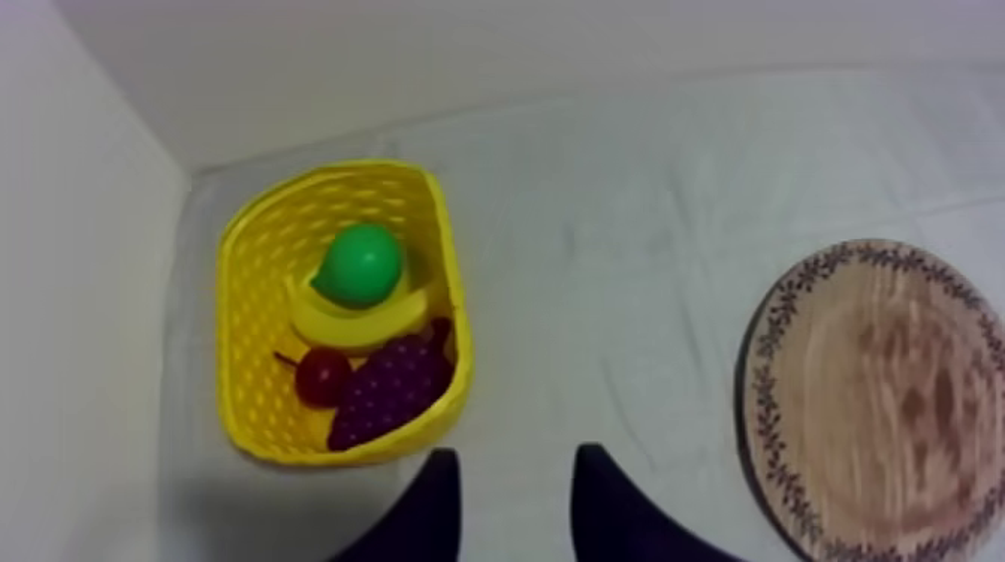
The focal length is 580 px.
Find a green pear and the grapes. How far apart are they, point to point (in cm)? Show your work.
Green pear: at (361, 263), depth ~ 46.1 cm
Grapes: at (392, 386), depth ~ 42.9 cm
Difference in the image plane ~ 9.9 cm
Depth difference = 46.1 - 42.9 = 3.2 cm
Distance = sqrt(difference in the image plane**2 + depth difference**2) = sqrt(9.9**2 + 3.2**2) = 10.4 cm
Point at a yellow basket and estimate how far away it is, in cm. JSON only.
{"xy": [247, 374], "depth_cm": 41.0}
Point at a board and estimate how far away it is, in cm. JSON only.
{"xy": [883, 390], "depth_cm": 42.1}
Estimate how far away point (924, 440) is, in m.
0.394
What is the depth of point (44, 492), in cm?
33.2
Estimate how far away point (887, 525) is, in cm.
37.0
